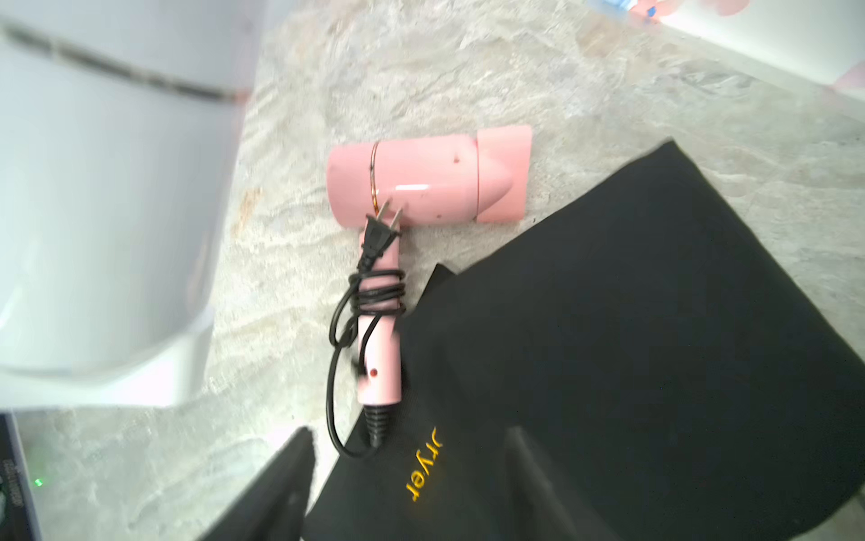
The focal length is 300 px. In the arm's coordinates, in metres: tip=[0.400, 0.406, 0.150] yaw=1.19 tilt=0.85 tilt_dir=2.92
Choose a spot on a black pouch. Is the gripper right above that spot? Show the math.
Black pouch: pixel (632, 351)
Going straight down, the gripper lands at: (447, 418)
Offset right in the image ≈ 0.125 m
Offset up in the image ≈ 0.040 m
Image right, in the arm's axes = (cos(yaw), sin(yaw)) = (cos(1.19), sin(1.19)) = (0.372, 0.928)
Image up, in the arm's axes = (-sin(yaw), cos(yaw)) = (-0.928, 0.372)
Move = offset right × image right + offset up × image up = 0.125 × (0.372, 0.928) + 0.040 × (-0.928, 0.372) = (0.009, 0.131) m
Goal = tip + move = (0.400, 0.406) + (0.009, 0.131) = (0.409, 0.537) m
Distance to move = √(0.009² + 0.131²) = 0.131 m
Lined up (within 0.02 m)? 0.131 ≥ 0.02, so no
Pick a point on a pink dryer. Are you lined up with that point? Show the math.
Pink dryer: pixel (412, 183)
Going straight down, the gripper lands at: (447, 418)
Offset right in the image ≈ -0.014 m
Offset up in the image ≈ 0.140 m
Image right, in the arm's axes = (cos(yaw), sin(yaw)) = (cos(1.19), sin(1.19)) = (0.372, 0.928)
Image up, in the arm's axes = (-sin(yaw), cos(yaw)) = (-0.928, 0.372)
Move = offset right × image right + offset up × image up = -0.014 × (0.372, 0.928) + 0.140 × (-0.928, 0.372) = (-0.135, 0.039) m
Goal = tip + move = (0.400, 0.406) + (-0.135, 0.039) = (0.265, 0.445) m
Distance to move = √((-0.135)² + 0.039²) = 0.141 m
Lined up (within 0.02 m)? 0.141 ≥ 0.02, so no
